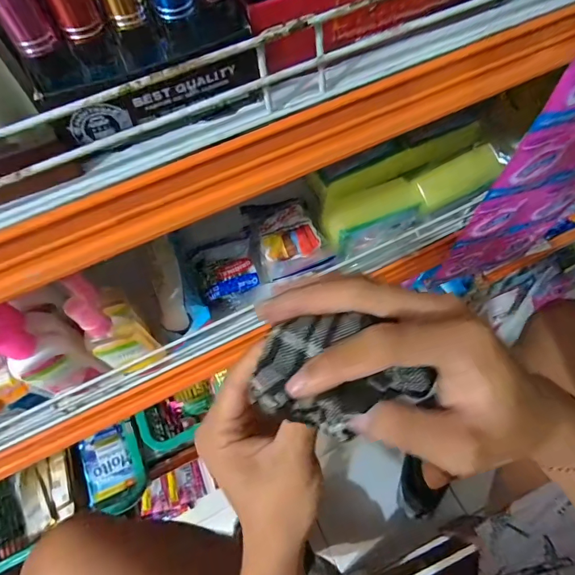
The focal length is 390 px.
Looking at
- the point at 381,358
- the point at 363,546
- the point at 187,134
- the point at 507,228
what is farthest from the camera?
the point at 363,546

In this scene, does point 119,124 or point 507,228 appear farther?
point 507,228

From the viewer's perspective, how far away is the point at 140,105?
19.3cm

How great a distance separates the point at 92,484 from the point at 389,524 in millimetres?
638

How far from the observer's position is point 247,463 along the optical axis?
225 millimetres

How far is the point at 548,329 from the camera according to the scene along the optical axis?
54.1 cm

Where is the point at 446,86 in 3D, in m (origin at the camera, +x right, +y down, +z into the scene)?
(0.112, -0.141, 0.277)

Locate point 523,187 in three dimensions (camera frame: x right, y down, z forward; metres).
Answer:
(0.237, -0.101, 0.396)

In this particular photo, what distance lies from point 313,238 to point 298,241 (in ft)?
0.054

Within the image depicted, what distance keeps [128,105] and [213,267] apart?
26.0cm

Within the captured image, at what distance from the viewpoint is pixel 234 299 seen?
432mm

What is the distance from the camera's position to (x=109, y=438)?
1.943 feet

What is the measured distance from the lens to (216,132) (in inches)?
8.92

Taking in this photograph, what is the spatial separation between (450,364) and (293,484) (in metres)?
0.111

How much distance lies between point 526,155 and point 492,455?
0.273 m

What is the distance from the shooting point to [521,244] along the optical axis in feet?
1.696

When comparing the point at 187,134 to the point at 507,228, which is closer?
the point at 187,134

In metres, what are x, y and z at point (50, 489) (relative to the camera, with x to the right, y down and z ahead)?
(-0.344, 0.293, 0.571)

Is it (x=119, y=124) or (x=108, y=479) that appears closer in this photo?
(x=119, y=124)

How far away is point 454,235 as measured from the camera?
448mm

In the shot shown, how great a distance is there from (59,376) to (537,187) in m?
0.503

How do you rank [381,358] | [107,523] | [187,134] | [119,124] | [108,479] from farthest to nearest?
[108,479] > [107,523] > [187,134] > [119,124] > [381,358]

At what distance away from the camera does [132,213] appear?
247mm
